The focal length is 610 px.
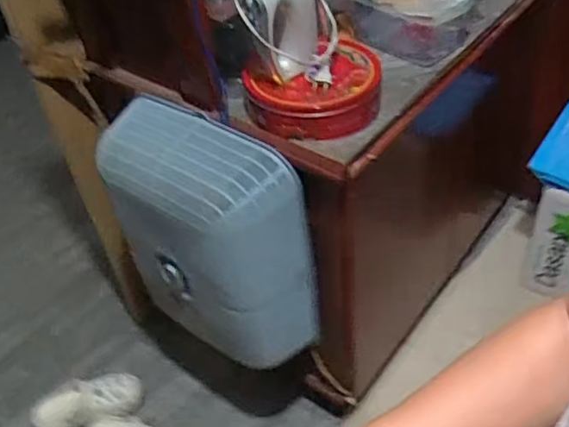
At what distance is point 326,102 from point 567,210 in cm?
81.6

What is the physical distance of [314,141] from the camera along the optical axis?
39.08 inches

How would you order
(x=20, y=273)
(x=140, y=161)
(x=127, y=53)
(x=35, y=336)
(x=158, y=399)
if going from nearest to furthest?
(x=140, y=161) → (x=127, y=53) → (x=158, y=399) → (x=35, y=336) → (x=20, y=273)

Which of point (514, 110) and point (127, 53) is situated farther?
point (514, 110)

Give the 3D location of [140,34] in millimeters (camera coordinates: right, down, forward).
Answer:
(-260, -323, 1116)

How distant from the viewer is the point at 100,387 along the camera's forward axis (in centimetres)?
154.6

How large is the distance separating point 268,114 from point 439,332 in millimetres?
950

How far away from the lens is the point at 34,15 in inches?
45.55

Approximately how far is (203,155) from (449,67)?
512mm

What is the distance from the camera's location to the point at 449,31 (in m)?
1.12

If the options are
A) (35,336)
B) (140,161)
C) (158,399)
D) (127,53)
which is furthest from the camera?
(35,336)

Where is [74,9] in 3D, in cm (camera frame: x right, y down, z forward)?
(-38.2, -37.3, 113.7)

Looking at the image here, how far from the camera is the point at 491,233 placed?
6.336 feet

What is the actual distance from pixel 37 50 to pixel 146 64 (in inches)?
7.77

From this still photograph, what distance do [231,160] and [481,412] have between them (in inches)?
25.71

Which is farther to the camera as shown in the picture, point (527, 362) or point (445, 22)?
point (445, 22)

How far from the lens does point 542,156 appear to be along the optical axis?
144.4 cm

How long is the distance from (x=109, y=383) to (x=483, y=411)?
1304 mm

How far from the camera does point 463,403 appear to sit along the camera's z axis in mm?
420

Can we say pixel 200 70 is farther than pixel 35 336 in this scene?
No

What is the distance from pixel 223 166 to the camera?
3.232 ft

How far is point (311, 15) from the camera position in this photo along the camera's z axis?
3.659 feet

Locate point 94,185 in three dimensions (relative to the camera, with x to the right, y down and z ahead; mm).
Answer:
(-439, -65, 1451)
